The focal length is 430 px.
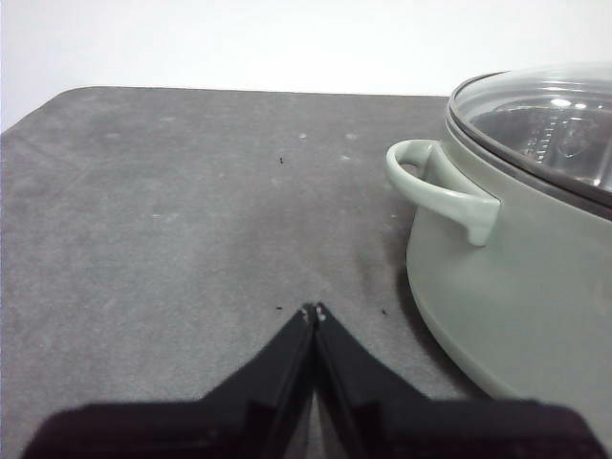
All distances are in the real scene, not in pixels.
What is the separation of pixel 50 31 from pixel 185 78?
0.211 meters

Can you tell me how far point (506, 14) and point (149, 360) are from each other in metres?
0.737

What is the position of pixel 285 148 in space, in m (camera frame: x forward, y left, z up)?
(0.541, 0.035, 0.102)

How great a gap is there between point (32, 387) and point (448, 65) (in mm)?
731

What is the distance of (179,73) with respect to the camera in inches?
28.35

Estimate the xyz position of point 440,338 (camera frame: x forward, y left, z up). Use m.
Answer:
(0.255, -0.074, -0.064)

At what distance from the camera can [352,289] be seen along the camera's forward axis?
1.071ft

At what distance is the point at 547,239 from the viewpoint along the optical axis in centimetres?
17.9

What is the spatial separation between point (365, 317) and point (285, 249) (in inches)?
3.81

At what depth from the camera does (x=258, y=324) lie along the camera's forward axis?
0.959ft

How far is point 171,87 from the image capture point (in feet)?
2.405

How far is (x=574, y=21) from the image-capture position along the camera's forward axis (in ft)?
2.343

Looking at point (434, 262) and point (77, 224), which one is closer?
point (434, 262)

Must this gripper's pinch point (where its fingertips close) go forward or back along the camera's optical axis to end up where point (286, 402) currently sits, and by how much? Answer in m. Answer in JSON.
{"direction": "back", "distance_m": 0.051}

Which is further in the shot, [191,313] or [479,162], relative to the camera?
[191,313]

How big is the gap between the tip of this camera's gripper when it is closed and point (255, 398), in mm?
55

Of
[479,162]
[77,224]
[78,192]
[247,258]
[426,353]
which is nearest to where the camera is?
[479,162]

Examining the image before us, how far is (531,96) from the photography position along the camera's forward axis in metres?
0.306

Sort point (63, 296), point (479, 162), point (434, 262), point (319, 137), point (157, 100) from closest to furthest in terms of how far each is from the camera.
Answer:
point (479, 162) < point (434, 262) < point (63, 296) < point (319, 137) < point (157, 100)

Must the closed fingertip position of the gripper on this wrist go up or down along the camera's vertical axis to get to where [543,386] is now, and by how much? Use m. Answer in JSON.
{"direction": "down", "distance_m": 0.045}

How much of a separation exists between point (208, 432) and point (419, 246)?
227 millimetres

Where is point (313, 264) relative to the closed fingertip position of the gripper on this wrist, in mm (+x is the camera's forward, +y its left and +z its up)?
(217, 0, -1)

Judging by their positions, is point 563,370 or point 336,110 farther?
point 336,110

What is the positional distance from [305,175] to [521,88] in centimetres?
23.7

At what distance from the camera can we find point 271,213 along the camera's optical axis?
41.0 centimetres

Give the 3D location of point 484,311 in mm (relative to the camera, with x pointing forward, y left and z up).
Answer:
(216, -85, -40)

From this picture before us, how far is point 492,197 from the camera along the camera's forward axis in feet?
0.645
